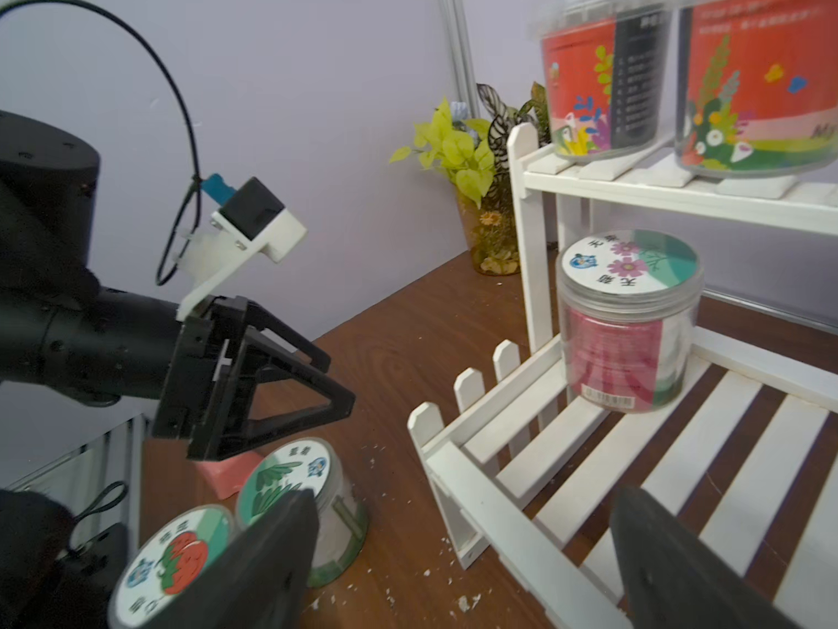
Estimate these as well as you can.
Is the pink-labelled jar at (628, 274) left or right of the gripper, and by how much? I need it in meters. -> right: 0.100 m
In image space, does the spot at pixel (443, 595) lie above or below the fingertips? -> below
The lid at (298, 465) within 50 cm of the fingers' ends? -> yes
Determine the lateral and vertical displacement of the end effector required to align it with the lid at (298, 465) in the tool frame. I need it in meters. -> left: 0.144 m, down: 0.184 m
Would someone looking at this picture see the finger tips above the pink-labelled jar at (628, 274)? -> no
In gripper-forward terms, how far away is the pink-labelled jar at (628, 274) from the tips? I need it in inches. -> 5.7 in
